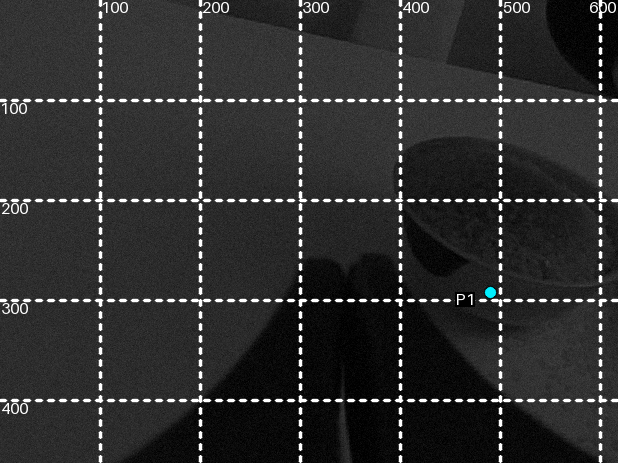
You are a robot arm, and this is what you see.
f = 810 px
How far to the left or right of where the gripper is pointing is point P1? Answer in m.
The side offset from the fingertips to point P1 works out to 0.068 metres right.
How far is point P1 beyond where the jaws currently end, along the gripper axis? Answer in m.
The along-axis distance from the fingertips to point P1 works out to 0.224 metres.
